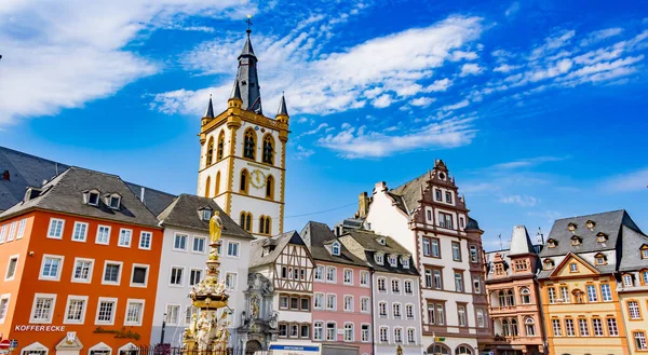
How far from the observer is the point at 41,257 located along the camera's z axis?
1350 inches

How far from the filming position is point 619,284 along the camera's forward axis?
180 ft

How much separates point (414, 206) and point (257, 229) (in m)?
19.8

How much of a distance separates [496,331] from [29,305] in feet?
165

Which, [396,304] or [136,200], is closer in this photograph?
[136,200]

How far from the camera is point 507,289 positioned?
6400 cm

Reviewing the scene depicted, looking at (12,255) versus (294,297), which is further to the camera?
(294,297)

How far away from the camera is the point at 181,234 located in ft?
134

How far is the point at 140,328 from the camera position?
36.8m

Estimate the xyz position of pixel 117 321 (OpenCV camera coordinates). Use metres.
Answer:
(-13.85, 9.62, 35.97)

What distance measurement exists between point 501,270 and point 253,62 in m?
43.9

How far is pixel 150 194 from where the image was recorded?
49.5 metres

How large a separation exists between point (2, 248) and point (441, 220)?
4006cm

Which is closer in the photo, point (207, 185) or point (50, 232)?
point (50, 232)

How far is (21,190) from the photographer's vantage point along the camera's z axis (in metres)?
42.9

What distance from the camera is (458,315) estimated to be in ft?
177

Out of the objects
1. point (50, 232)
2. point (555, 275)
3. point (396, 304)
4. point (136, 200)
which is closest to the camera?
point (50, 232)

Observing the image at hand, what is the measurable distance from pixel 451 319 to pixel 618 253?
19.9 meters

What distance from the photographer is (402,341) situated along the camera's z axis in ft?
162

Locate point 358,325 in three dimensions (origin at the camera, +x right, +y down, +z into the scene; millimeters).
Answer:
(2985, 12981, 47125)

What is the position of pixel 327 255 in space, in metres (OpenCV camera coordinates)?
(0.34, 6.96, 48.09)

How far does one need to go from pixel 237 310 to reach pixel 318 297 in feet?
24.4

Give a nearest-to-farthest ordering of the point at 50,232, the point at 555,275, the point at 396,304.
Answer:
the point at 50,232, the point at 396,304, the point at 555,275
